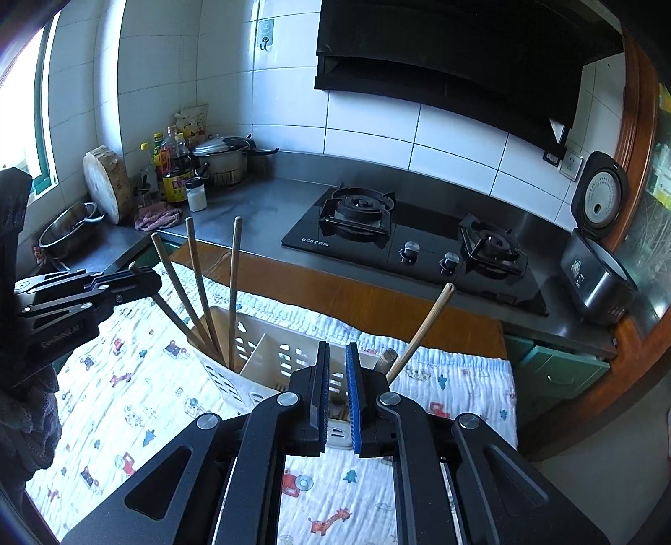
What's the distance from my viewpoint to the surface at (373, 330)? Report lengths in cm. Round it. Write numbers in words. Forty-four centimetres.
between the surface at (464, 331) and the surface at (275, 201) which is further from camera The surface at (275, 201).
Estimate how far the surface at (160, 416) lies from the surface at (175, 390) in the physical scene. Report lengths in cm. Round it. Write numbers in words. Five centimetres.
